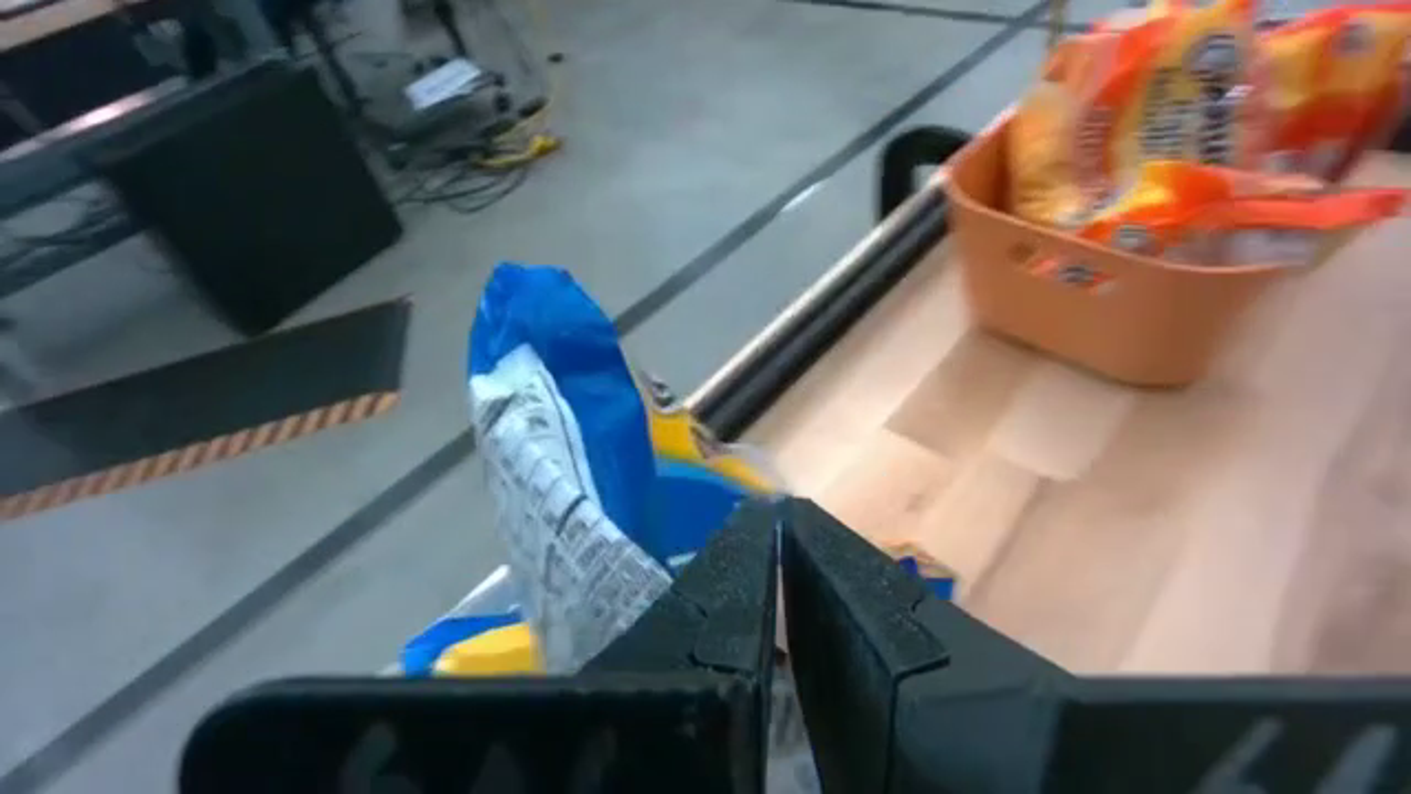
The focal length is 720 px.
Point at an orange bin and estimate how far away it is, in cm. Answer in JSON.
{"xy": [1129, 312], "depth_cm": 30.4}
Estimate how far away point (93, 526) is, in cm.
165.6
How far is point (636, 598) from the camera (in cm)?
10.3
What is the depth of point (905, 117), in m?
2.366
